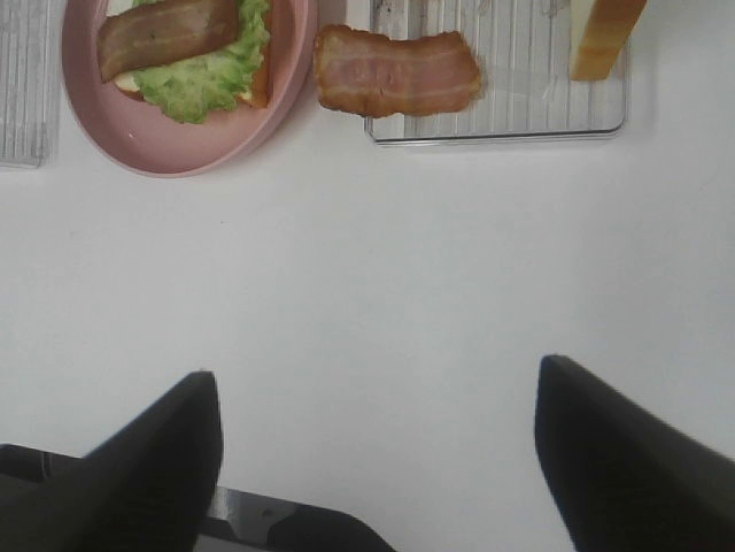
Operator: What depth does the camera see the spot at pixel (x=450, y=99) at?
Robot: Depth: 333 mm.
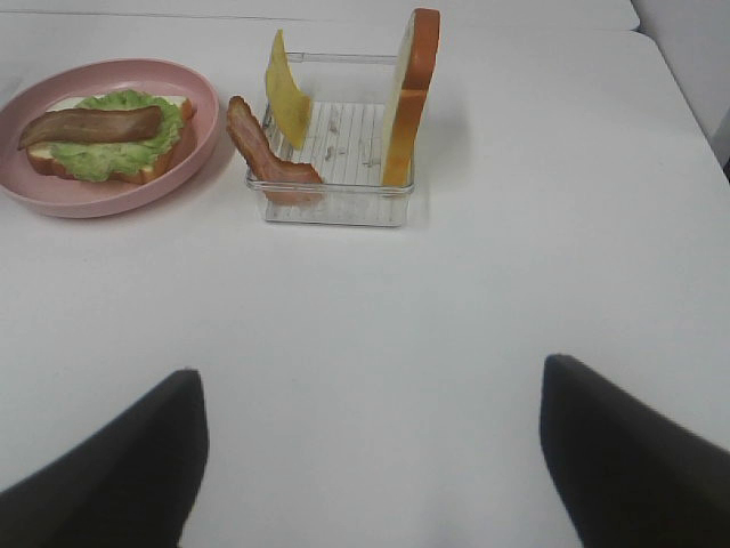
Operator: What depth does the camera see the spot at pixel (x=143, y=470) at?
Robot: Depth: 89 mm.
